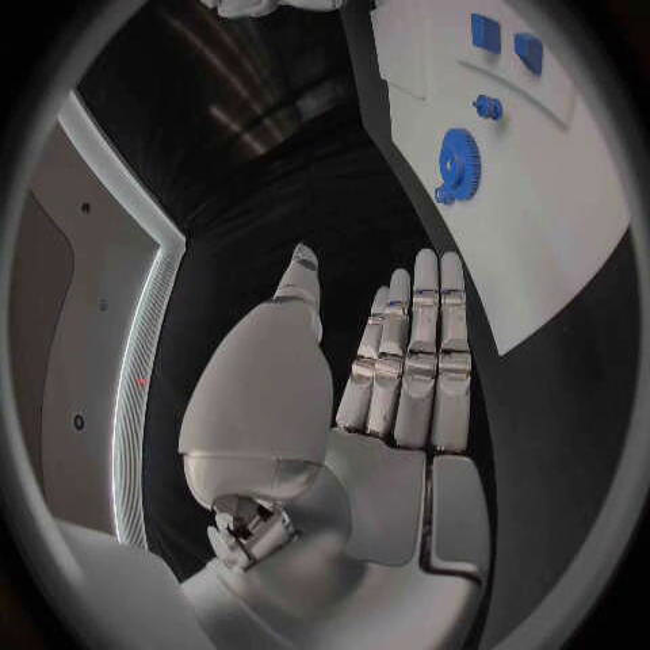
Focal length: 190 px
Say whether the surface at [327, 165] is located less than 80 centimeters from the camera that shot this. Answer yes or no. no
Seen from the camera, which is farther off, the surface at [440, 228] or the surface at [325, 186]? the surface at [325, 186]
Checking: how far is the surface at [325, 186] from the surface at [327, 165]? Report lengths in centimeters. 20.2 centimeters
What's the depth to the surface at [201, 218]? Report lengths in centimeters. 148.4 centimeters
I'd like the distance from the camera to the surface at [244, 233]. Report lengths in centimeters. 117.1 centimeters
Camera-to-surface at [253, 182] range? Report lengths in centimeters. 131.4 centimeters
In this picture, how far from the camera is the surface at [174, 301]? Report lengths in centimeters. 128.9 centimeters
